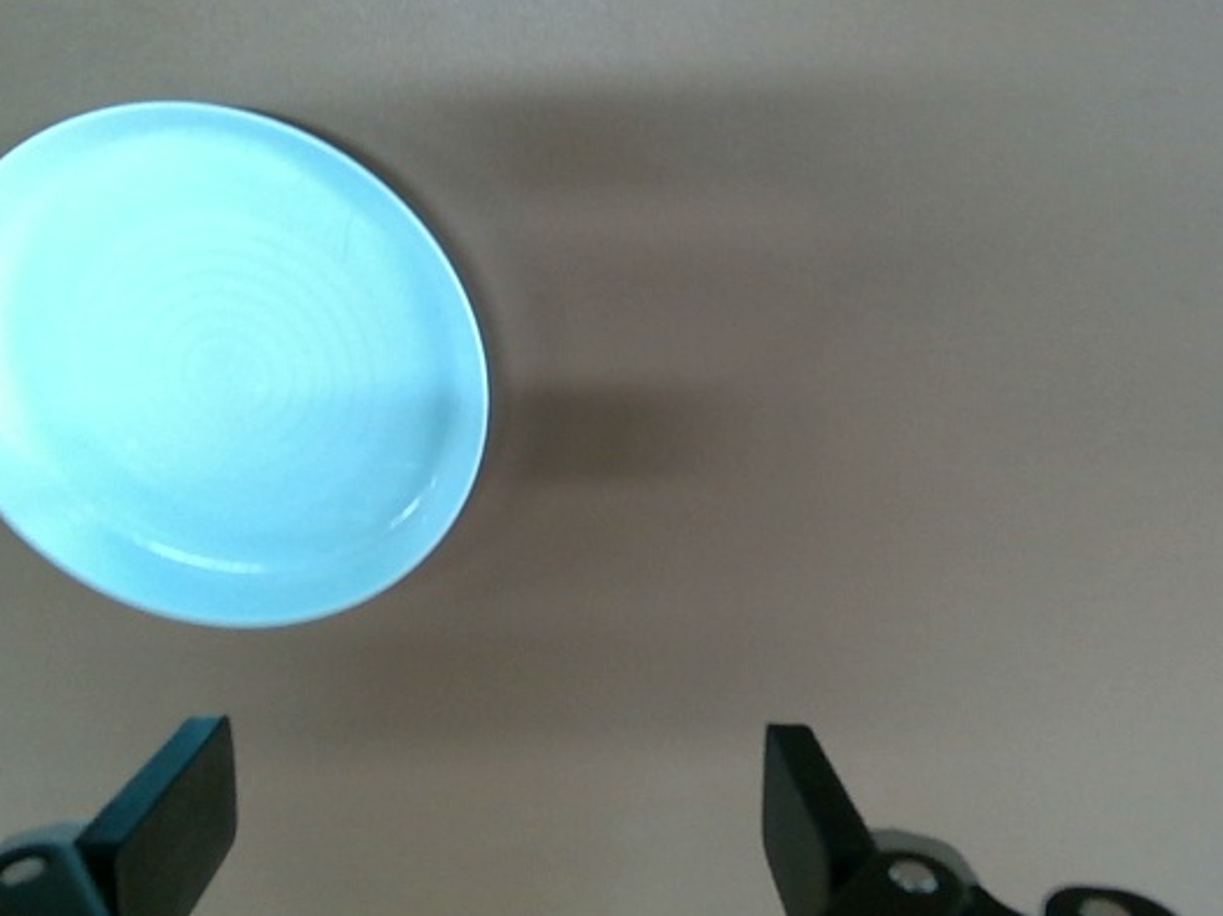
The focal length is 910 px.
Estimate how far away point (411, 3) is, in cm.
27.2
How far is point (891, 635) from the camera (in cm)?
36.4
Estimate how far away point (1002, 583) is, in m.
0.355
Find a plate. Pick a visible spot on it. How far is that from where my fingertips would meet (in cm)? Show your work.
Where the fingertips would meet: pixel (508, 746), depth ~ 16.4 cm
Plate: pixel (206, 369), depth ~ 31.3 cm
Forward = object depth - fingertip depth = 31.3 - 16.4 = 14.9 cm
Right of the fingertips ~ -11.5 cm
Down from the fingertips ~ -7.7 cm
Distance = sqrt(forward**2 + right**2 + down**2) = sqrt(14.9**2 + (-11.5)**2 + (-7.7)**2) = 20.3 cm
